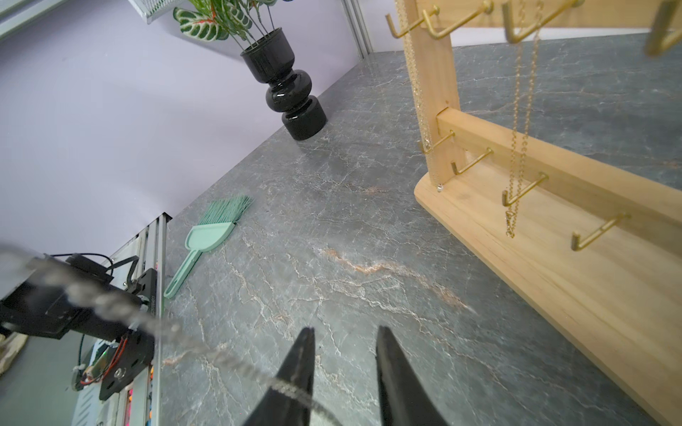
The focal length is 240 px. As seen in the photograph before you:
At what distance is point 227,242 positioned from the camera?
1.353 ft

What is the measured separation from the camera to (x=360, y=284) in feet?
0.83

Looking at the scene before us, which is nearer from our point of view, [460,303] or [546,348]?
[546,348]

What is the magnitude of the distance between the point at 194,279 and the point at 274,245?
0.15 meters

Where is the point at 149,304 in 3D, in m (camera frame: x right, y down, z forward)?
(-0.313, 0.146, 0.385)

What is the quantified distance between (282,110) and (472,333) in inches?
18.22

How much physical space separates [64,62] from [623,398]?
0.79m

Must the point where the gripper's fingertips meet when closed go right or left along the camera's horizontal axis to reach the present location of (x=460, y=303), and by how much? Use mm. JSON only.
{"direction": "right", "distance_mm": 99}

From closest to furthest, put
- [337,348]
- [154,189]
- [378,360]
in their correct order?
[378,360] < [337,348] < [154,189]

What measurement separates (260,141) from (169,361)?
0.48 metres

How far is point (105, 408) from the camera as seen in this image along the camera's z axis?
0.30 meters

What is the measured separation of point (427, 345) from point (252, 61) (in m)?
0.47

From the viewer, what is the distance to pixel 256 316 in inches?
11.29

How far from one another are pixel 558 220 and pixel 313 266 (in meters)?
0.24

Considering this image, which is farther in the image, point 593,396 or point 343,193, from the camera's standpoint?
point 343,193

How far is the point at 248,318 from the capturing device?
0.949 feet

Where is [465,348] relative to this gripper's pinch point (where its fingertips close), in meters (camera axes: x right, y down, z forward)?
(0.093, 0.050, 0.087)

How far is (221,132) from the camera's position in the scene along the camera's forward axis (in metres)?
0.58

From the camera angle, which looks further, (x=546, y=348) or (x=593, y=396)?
(x=546, y=348)

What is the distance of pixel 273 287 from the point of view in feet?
1.00

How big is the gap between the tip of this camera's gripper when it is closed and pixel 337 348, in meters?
0.15

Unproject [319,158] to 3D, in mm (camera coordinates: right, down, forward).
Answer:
(-44, -86, 451)

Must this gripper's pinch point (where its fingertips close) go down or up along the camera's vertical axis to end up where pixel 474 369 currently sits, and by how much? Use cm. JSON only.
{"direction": "down", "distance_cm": 5.8}

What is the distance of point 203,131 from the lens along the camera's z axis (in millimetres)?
563

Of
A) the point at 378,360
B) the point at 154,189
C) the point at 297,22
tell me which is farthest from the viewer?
the point at 297,22

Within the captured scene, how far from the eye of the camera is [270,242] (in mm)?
361

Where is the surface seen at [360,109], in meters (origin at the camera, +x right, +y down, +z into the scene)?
(0.037, -0.191, 0.502)
